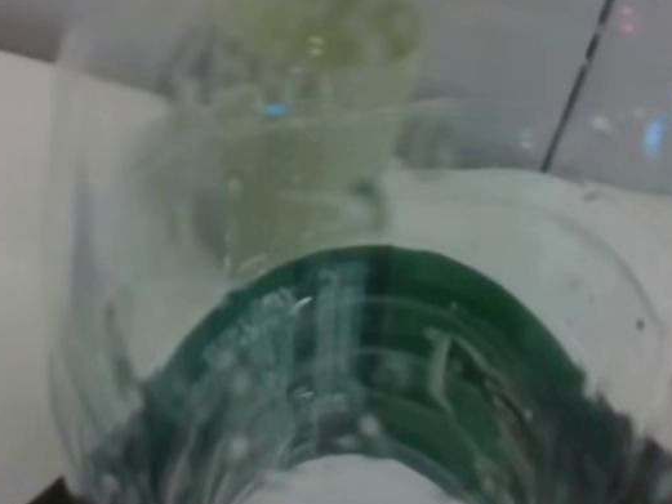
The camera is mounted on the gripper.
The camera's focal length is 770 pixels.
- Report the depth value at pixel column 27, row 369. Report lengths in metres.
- Looking through the camera, pixel column 27, row 369 is about 0.261 metres away.
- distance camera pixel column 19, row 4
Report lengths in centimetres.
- The camera sees pixel column 19, row 4 at a depth of 39.0 centimetres.
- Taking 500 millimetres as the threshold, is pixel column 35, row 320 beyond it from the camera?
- Nope.
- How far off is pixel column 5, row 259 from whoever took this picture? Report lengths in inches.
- Relative to the camera, pixel column 5, row 259 sits at a depth of 11.7 inches.
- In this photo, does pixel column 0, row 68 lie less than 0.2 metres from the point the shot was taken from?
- Nope.
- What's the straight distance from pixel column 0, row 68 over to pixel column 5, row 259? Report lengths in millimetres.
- The vector from pixel column 0, row 68 to pixel column 5, row 259 has a length of 141 millimetres.
